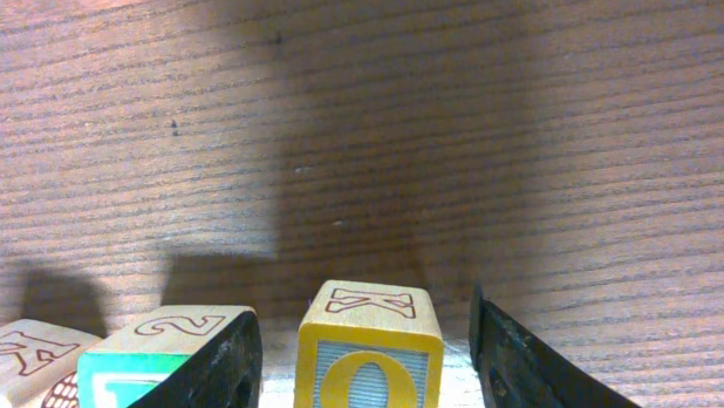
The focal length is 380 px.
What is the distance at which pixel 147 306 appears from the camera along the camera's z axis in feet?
0.366

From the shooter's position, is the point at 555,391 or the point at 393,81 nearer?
the point at 555,391

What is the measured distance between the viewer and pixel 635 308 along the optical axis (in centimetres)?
10.1

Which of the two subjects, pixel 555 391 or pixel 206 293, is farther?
pixel 206 293

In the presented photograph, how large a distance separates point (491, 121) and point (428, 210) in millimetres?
29

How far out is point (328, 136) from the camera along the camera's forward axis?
10.3cm

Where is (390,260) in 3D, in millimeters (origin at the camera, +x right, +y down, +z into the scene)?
(8, 16, 105)

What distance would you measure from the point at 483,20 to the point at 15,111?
0.135 metres

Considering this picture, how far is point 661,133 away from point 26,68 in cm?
17.6

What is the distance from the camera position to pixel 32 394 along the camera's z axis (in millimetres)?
89

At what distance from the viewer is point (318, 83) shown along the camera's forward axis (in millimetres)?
103

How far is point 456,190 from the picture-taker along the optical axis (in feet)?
0.335

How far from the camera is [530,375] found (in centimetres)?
6.5

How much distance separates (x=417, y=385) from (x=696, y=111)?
0.097 meters

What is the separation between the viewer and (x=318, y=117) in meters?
0.103

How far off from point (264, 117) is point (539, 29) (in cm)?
7.6

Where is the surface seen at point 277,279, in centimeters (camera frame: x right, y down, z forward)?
(-2.4, 2.1, 10.8)

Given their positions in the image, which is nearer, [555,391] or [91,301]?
[555,391]

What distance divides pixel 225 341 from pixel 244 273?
34 millimetres

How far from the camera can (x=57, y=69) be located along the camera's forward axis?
0.108m

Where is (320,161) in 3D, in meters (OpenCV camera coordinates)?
(-0.011, -0.012, 0.104)
